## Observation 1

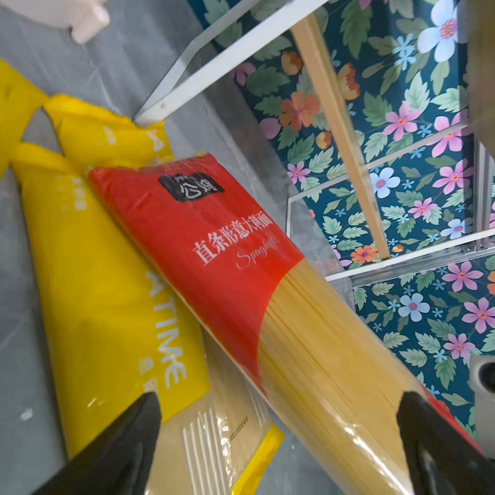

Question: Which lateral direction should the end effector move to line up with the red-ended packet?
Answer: Right

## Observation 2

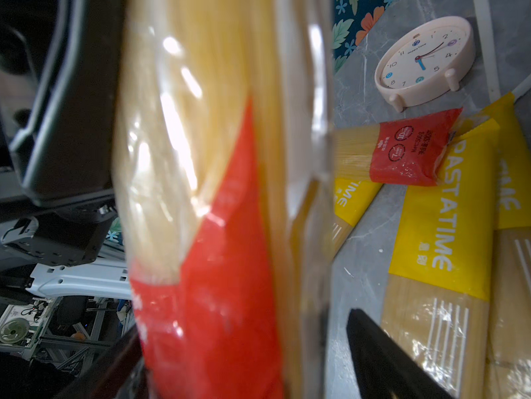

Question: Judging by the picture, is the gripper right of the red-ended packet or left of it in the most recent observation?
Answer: Left

